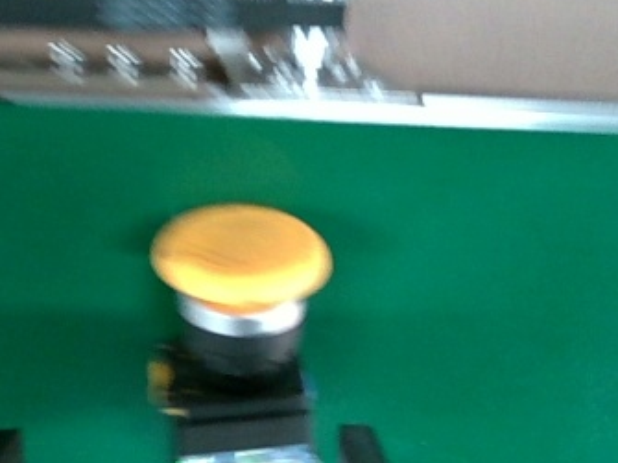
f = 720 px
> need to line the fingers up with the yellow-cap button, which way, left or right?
Right.
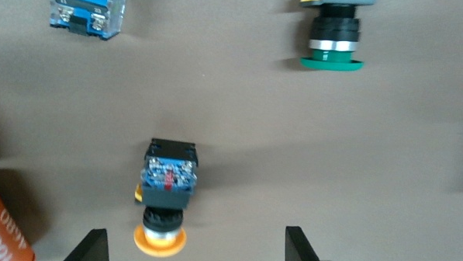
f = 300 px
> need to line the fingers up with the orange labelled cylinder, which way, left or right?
Left.
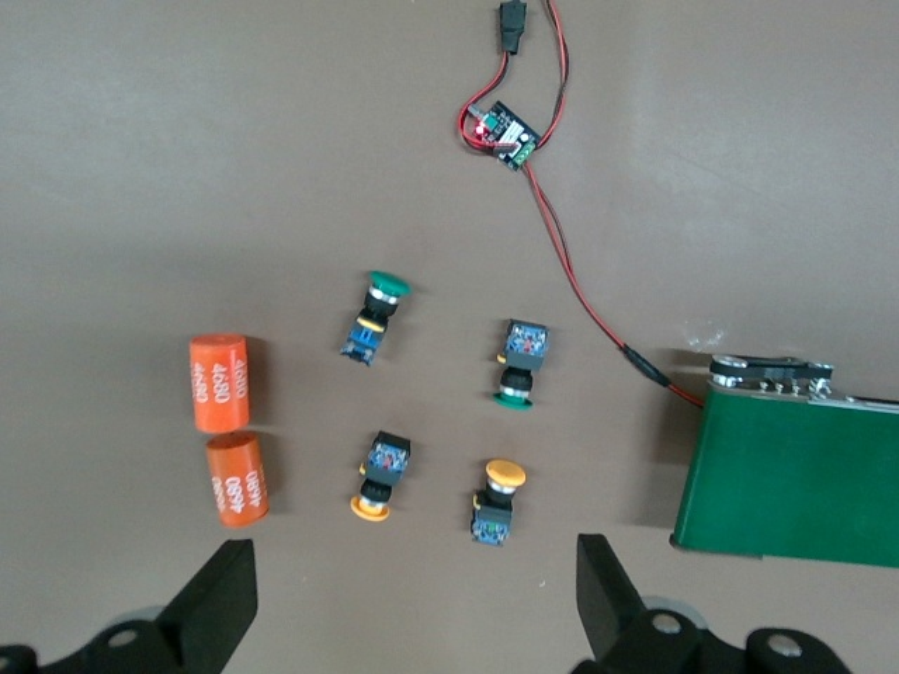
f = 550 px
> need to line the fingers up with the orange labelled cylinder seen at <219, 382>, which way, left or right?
Left.
